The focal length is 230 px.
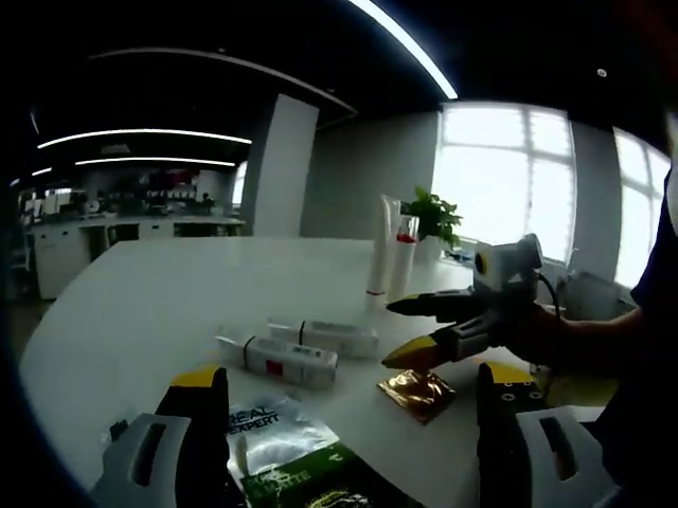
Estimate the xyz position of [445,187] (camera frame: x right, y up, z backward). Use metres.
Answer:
(1.118, 0.924, -2.347)

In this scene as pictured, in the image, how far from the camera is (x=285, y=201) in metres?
2.820

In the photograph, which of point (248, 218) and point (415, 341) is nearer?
point (415, 341)

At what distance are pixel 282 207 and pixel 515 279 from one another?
2952 mm

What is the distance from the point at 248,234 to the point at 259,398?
2.912 meters

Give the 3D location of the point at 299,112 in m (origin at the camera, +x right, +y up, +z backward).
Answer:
(-0.705, 2.143, -2.529)

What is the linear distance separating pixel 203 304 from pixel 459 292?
360mm

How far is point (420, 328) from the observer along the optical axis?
324 millimetres

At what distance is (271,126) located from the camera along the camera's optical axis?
235.3 centimetres

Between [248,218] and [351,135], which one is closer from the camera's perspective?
[248,218]

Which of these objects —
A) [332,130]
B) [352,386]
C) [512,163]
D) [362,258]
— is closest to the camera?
[352,386]

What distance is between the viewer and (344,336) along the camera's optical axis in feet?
0.740

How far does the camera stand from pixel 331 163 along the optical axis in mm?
3463

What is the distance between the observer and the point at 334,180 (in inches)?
134.83

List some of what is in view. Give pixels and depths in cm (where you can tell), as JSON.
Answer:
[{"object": "gold foil sachet", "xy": [417, 391], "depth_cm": 18.2}, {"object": "silver-green sachet", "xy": [291, 455], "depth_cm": 9.9}, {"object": "potted plant", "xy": [432, 216], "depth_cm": 101.1}, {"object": "white table", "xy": [160, 306], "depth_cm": 23.6}, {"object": "red band", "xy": [406, 240]}, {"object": "plain white tube", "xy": [377, 258], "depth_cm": 34.5}]

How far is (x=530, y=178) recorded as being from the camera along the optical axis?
5.458ft

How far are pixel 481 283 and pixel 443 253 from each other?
1453 millimetres

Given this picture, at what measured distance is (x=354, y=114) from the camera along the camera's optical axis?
9.683ft
